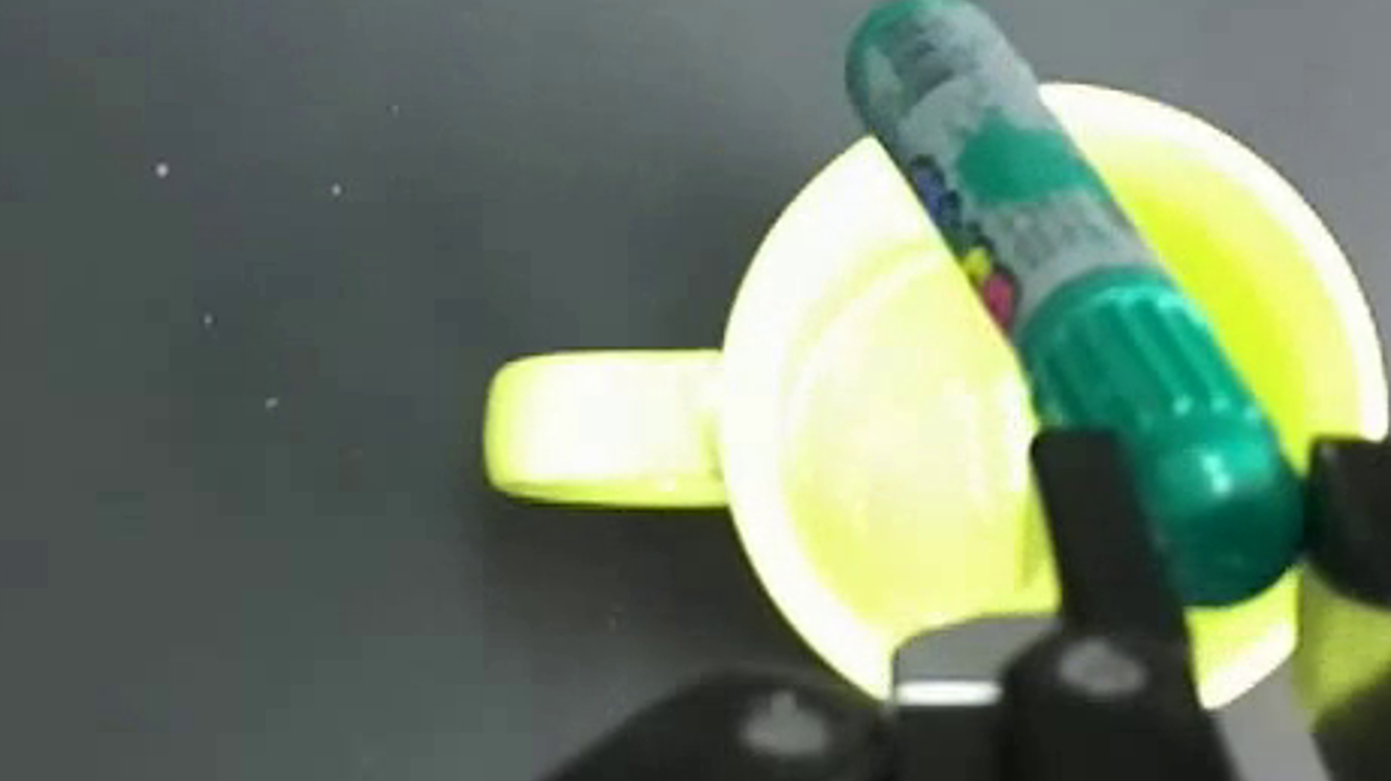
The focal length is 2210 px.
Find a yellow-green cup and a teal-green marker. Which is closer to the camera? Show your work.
Yellow-green cup: pixel (840, 432), depth ≈ 37.2 cm
Teal-green marker: pixel (1108, 333), depth ≈ 18.5 cm
Comparison: 18.5 < 37.2
Closer: teal-green marker
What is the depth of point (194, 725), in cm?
37.7
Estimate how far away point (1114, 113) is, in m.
0.291
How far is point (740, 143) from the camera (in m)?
0.389
